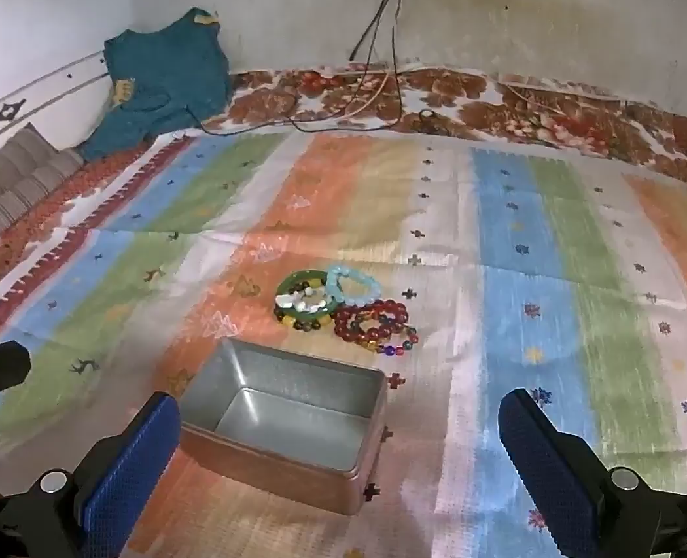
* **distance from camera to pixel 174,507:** 25.5 centimetres
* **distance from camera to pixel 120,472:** 7.2 centimetres
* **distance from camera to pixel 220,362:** 31.9 centimetres
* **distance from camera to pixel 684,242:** 50.6 centimetres
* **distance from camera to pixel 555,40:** 84.1 centimetres
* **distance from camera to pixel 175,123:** 91.9 centimetres
